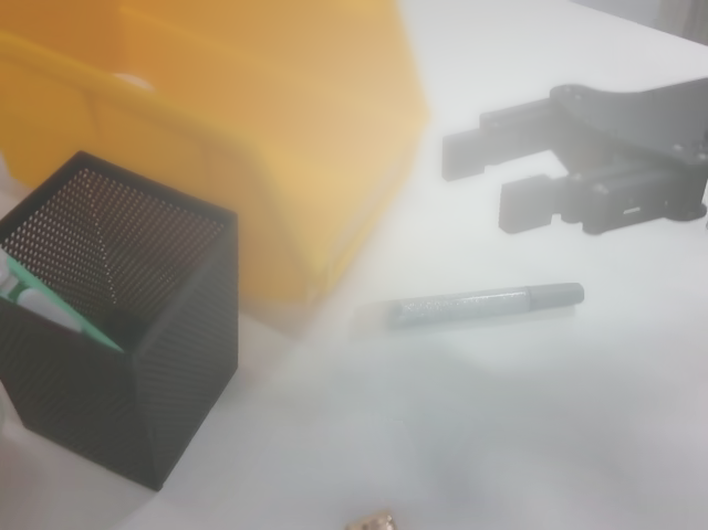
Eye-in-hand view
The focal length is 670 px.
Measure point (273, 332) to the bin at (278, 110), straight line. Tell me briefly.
Around 146 mm, point to point.

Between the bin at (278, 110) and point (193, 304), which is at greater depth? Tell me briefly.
Looks like the bin at (278, 110).

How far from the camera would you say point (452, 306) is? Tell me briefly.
The depth is 363 mm.

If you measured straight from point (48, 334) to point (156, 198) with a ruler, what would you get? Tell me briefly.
It's about 71 mm.

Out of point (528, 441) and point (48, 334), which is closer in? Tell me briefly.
Pretty sure it's point (48, 334).

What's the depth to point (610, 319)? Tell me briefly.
Point (610, 319) sits about 382 mm away.

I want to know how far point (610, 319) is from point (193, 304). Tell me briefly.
Straight line: 246 mm.

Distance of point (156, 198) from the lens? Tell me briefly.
The camera is 266 mm from point (156, 198).

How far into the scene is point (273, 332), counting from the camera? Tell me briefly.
353 mm.

